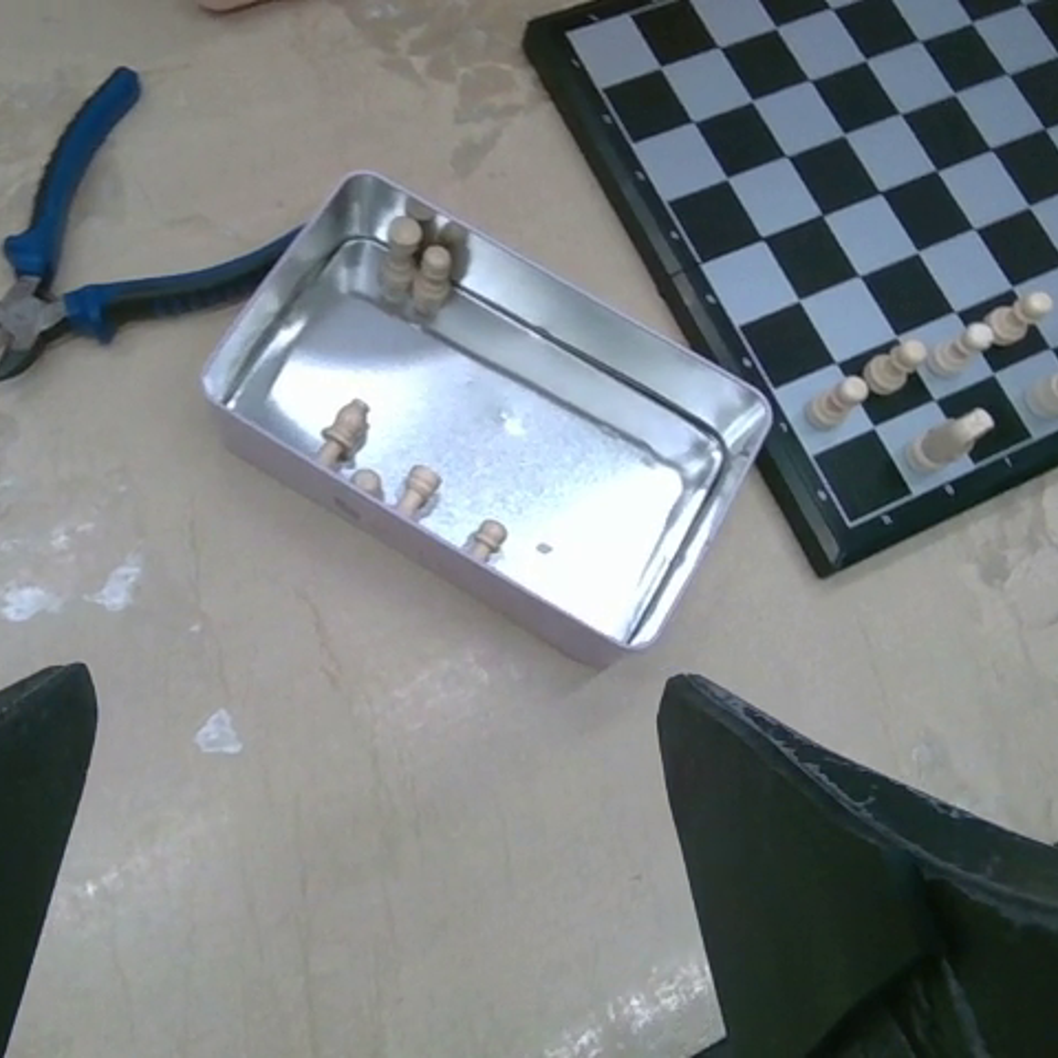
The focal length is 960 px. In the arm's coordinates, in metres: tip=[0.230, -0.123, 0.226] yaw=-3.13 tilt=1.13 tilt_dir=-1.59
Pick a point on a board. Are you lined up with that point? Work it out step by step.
Board: pixel (887, 159)
Going straight down, the gripper lands at: (364, 764)
Offset right in the image ~ 0.233 m
Offset up in the image ~ 0.269 m
Image right, in the arm's axes = (cos(yaw), sin(yaw)) = (cos(-3.13), sin(-3.13)) = (-1.000, -0.012)
Image up, in the arm's axes = (-sin(yaw), cos(yaw)) = (0.012, -1.000)
Move = offset right * image right + offset up * image up = 0.233 * (-1.000, -0.012) + 0.269 * (0.012, -1.000) = (-0.230, -0.272) m
Target = tip + move = (0.230, -0.123) + (-0.230, -0.272) = (0.000, -0.395) m
Length of the move = sqrt((-0.230)**2 + (-0.272)**2) = 0.356 m
Lined up (within 0.02 m)? 0.356 >= 0.02, so no
